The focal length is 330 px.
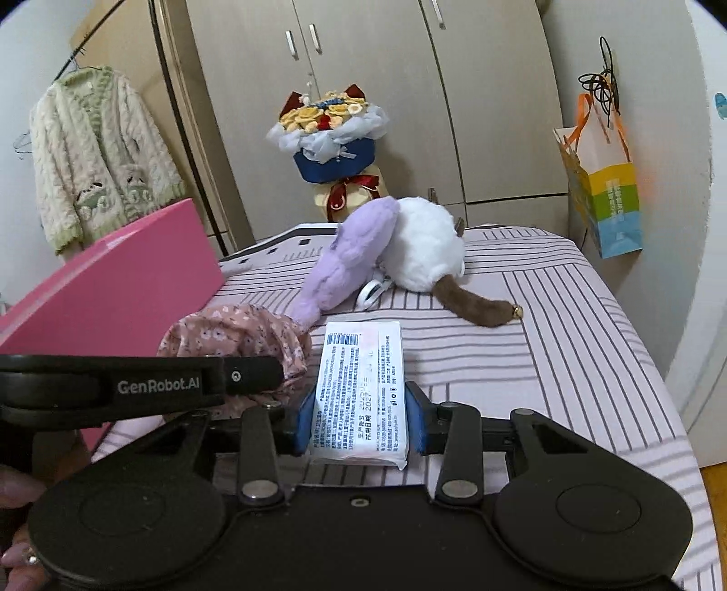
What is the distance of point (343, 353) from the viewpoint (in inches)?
6.02

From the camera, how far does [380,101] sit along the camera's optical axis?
81.5 centimetres

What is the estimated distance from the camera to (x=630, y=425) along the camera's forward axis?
126 millimetres

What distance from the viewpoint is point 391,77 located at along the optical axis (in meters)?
0.77

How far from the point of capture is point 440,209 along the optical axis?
259 millimetres

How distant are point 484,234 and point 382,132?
0.47 meters

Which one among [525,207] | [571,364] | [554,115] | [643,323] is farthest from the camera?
[525,207]

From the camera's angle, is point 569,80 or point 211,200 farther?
point 211,200

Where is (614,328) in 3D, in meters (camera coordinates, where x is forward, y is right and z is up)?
(0.187, 0.178, -0.009)

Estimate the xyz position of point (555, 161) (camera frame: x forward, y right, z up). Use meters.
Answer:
(0.816, 0.590, 0.461)

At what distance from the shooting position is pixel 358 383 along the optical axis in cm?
13.9

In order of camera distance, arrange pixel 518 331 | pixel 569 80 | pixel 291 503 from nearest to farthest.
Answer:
pixel 291 503
pixel 518 331
pixel 569 80

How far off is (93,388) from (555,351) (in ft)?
0.75

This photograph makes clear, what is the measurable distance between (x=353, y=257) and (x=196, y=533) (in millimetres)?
203

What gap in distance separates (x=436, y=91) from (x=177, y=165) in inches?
37.90

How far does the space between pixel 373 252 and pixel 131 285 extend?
0.685 ft

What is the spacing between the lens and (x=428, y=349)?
0.703 ft

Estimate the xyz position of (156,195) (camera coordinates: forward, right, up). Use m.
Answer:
(0.999, -0.727, 0.427)

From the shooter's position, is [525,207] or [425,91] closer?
[425,91]

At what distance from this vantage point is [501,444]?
0.08 m

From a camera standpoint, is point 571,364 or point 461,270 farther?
point 461,270

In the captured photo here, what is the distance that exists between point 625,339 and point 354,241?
201mm

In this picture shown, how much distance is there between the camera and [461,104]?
30.83 inches
